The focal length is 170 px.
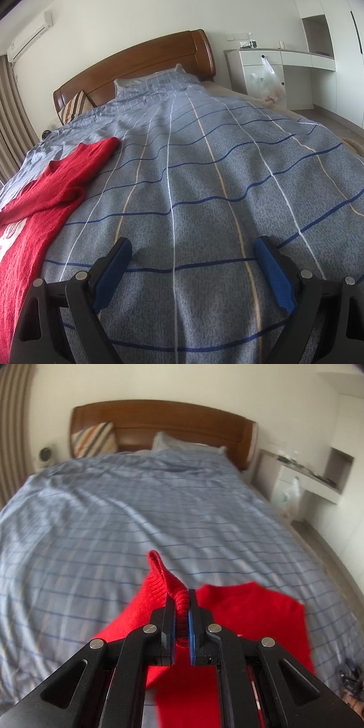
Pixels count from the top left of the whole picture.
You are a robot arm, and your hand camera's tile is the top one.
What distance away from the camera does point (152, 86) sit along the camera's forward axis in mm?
1201

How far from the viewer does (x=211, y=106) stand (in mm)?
270

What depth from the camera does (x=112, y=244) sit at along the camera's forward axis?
0.120m

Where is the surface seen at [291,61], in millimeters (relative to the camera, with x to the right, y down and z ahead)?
(956, -1117, 1039)

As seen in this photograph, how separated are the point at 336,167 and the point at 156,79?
146.6 centimetres

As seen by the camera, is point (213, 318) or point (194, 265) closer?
point (213, 318)

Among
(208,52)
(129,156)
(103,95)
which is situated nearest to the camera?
(129,156)

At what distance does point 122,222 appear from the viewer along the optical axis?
0.452 feet

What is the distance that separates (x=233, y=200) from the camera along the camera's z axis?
0.401 feet

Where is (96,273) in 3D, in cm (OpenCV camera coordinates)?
(-4.2, 4.3, 6.7)

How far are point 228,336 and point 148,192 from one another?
13.7 centimetres

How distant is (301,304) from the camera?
0.040 meters

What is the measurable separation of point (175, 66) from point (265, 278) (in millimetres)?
1744

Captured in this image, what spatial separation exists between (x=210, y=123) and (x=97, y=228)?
0.607 feet

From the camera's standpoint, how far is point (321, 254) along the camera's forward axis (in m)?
0.065

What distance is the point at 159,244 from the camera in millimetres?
113
